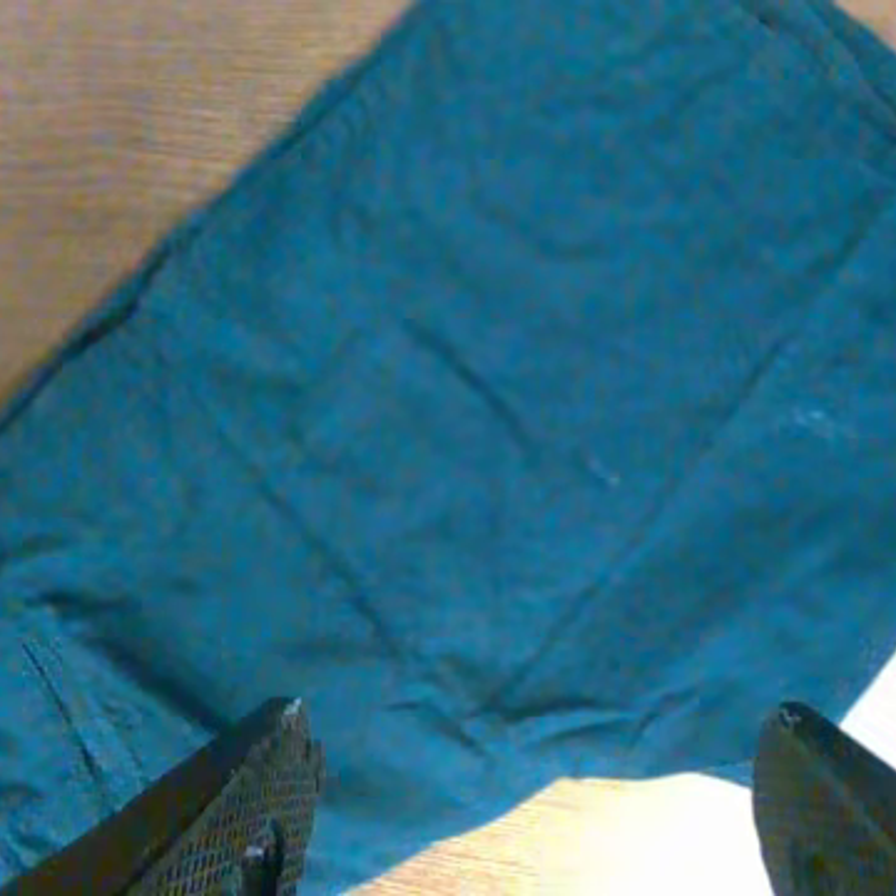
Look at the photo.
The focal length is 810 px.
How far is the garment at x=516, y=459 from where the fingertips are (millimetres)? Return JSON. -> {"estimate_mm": 231}
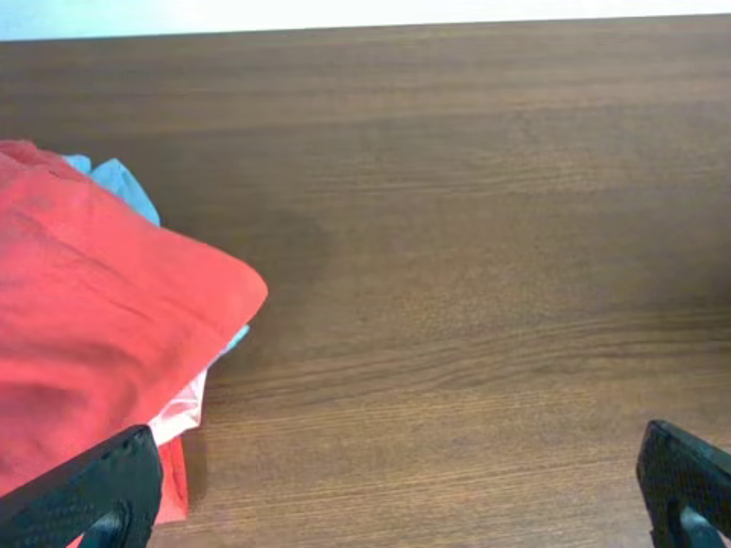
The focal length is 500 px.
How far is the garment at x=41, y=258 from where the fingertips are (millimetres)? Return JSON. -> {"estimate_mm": 259}
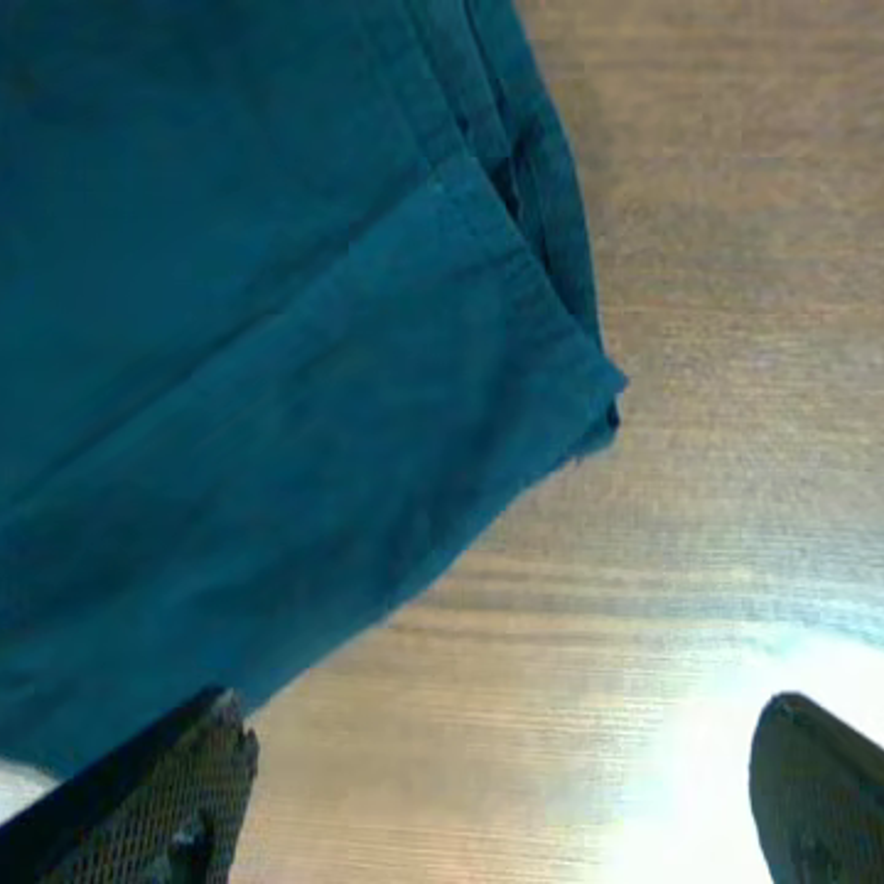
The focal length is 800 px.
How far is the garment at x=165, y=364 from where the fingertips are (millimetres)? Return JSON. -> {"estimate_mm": 198}
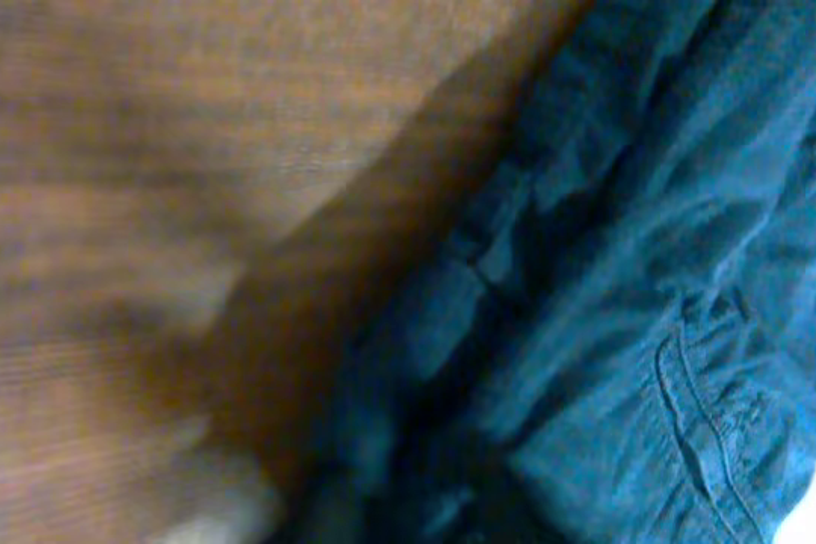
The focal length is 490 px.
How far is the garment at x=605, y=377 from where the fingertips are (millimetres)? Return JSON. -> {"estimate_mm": 70}
